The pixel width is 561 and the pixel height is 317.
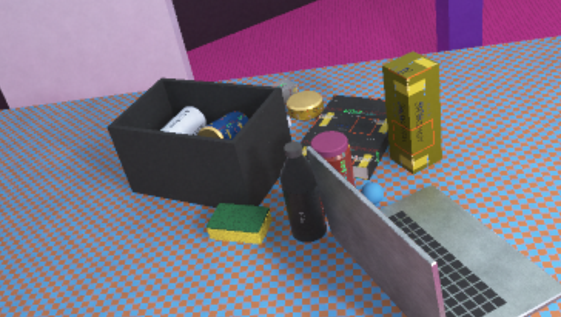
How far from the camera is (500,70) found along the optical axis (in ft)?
4.981

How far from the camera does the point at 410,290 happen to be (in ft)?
2.947

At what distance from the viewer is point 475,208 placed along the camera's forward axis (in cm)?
115.0

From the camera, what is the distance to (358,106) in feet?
4.716

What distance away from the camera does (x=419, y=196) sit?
1184mm

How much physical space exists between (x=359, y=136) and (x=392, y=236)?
1.666 feet

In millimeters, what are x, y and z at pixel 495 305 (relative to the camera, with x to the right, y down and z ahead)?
(319, 219, 956)

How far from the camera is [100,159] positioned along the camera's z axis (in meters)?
1.506

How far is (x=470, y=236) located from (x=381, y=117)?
0.389 m

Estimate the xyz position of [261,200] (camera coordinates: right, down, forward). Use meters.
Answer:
(-0.038, 0.084, 1.266)

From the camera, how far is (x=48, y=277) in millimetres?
1194

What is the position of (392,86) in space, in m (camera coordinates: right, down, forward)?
(0.206, -0.132, 1.187)

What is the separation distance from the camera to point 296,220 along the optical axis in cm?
112.8

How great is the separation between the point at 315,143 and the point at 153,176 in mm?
374

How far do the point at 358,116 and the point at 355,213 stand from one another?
0.484 meters

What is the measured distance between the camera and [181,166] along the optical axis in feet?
4.099
